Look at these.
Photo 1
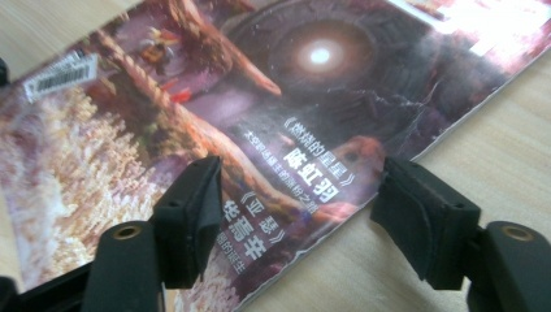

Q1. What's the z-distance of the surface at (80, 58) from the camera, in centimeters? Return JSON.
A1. {"result_cm": 16.6}

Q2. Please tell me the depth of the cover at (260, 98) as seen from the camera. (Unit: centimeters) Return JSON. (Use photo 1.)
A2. {"result_cm": 12.2}

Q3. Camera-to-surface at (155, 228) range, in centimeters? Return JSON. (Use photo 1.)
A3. {"result_cm": 6.4}

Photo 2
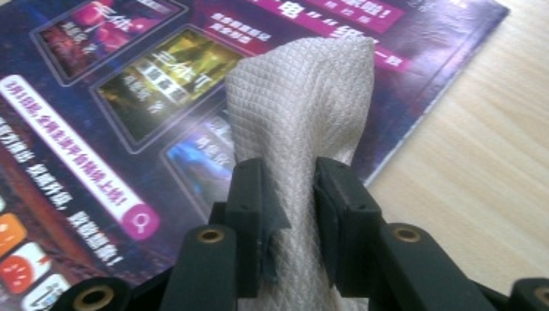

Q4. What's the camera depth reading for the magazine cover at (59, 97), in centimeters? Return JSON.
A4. {"result_cm": 13.0}

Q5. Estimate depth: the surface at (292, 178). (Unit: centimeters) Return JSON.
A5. {"result_cm": 8.2}

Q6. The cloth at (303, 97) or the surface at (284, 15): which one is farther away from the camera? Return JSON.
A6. {"result": "surface at (284, 15)"}

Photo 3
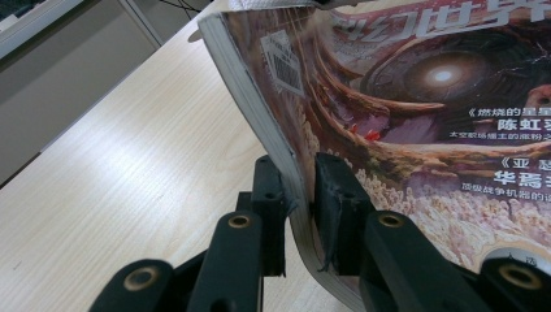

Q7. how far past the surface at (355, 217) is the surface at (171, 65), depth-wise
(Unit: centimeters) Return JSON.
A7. {"result_cm": 35.0}

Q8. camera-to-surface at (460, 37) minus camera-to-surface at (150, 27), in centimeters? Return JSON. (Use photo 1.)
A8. {"result_cm": -3.5}

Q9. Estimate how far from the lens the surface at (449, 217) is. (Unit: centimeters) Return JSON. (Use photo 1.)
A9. {"result_cm": 6.3}

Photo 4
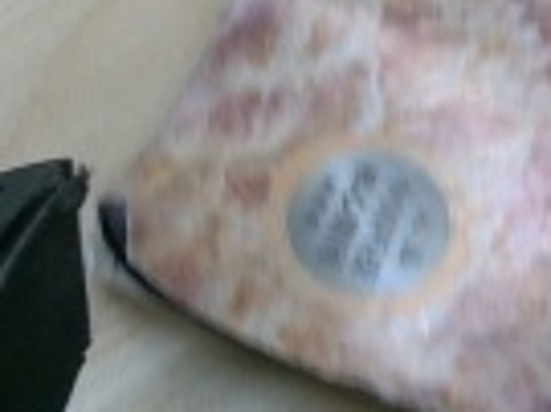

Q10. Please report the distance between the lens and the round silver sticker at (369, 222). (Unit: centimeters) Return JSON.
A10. {"result_cm": 13.6}

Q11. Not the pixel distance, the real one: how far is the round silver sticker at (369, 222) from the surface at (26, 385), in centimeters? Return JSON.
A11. {"result_cm": 6.6}

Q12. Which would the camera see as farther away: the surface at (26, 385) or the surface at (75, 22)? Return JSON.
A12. {"result": "surface at (75, 22)"}

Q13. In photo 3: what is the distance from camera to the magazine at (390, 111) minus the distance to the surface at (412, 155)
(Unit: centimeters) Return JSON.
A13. {"result_cm": 2.7}

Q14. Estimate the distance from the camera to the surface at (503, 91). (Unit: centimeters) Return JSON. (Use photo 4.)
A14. {"result_cm": 14.3}

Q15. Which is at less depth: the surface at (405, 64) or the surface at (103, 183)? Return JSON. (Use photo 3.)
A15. {"result": "surface at (405, 64)"}

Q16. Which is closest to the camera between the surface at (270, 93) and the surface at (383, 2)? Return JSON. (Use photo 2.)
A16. {"result": "surface at (270, 93)"}

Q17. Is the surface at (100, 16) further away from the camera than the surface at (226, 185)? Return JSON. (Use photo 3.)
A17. {"result": true}

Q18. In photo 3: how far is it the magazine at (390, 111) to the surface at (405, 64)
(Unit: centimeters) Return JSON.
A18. {"result_cm": 5.1}

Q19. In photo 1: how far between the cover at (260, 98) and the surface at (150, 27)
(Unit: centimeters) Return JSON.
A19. {"result_cm": 9.7}

